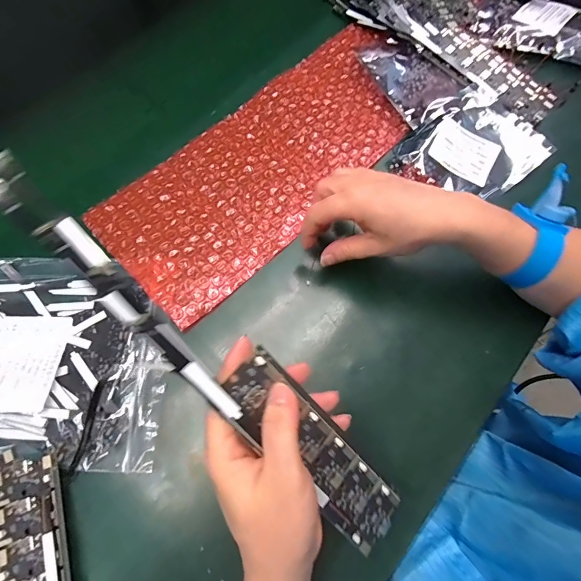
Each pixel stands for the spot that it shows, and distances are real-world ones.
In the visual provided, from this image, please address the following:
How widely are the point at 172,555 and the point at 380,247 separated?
0.241 m

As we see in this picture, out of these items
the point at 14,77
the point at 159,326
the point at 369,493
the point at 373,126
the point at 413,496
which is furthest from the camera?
the point at 14,77

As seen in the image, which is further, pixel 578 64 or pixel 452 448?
pixel 578 64

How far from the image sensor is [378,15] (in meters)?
0.378

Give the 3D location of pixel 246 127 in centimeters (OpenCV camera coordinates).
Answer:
(-4.3, -15.8, 34.2)

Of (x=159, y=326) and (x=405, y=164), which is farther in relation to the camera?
(x=405, y=164)

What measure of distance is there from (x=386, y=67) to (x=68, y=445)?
0.435 m

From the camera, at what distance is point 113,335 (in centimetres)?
26.3

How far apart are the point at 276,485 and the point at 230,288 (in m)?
0.157

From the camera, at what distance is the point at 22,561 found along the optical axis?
0.702 ft

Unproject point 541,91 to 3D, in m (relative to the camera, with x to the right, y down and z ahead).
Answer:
(0.254, -0.202, 0.356)

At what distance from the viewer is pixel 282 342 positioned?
0.896ft

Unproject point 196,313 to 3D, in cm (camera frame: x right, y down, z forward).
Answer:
(-7.2, 1.7, 27.1)

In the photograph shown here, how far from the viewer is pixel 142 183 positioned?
0.315 m

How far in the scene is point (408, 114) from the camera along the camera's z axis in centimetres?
33.5

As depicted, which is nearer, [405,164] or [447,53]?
[405,164]

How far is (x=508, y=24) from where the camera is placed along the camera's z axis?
38.3 cm

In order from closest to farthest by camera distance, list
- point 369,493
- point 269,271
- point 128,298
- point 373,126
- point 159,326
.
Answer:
point 159,326
point 369,493
point 128,298
point 269,271
point 373,126

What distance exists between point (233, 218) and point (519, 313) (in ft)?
0.809

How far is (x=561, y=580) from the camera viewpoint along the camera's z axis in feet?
0.615

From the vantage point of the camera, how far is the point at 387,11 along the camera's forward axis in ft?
1.228

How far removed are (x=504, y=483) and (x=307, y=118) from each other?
1.169 feet

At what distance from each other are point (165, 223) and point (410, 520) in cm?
28.7
